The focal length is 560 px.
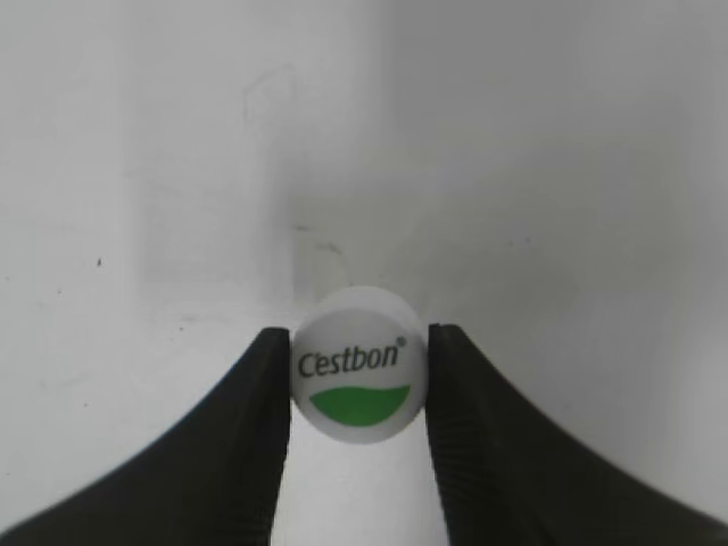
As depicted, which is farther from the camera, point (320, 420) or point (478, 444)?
point (320, 420)

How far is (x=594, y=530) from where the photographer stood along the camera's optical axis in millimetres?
56

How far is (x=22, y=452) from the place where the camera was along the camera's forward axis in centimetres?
14.6

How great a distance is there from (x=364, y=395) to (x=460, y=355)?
19 millimetres

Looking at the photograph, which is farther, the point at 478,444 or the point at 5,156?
the point at 5,156

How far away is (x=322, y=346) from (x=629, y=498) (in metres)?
0.06

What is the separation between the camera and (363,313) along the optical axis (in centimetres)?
10.2

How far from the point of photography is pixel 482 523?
0.250ft

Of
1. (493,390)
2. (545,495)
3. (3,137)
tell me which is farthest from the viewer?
(3,137)

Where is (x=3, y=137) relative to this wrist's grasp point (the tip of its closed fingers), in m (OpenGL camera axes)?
(-0.080, 0.051, -0.005)

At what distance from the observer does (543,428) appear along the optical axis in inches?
3.16

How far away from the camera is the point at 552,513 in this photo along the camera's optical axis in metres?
0.06

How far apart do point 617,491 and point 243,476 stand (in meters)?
0.05

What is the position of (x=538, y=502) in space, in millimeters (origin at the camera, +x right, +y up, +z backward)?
(19, -28, -62)

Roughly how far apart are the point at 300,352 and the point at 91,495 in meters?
0.04

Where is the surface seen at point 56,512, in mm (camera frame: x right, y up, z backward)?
(-34, -29, -62)

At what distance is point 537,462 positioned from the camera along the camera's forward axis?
7.1cm

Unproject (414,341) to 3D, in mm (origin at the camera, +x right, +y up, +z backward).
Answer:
(9, -17, -104)

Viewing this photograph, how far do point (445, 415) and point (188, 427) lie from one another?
0.04 metres

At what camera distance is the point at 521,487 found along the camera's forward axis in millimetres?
65

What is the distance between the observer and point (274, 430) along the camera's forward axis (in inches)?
3.94

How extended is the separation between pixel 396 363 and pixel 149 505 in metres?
0.05

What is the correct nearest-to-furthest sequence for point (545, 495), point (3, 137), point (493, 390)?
point (545, 495) < point (493, 390) < point (3, 137)

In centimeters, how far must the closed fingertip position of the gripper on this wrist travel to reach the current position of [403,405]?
2.1

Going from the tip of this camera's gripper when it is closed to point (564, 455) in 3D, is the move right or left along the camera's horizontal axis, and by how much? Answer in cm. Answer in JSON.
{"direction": "right", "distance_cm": 2.7}

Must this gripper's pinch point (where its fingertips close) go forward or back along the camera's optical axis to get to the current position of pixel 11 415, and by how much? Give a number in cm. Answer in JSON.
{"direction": "forward", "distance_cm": 2.2}

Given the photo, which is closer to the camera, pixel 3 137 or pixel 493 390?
pixel 493 390
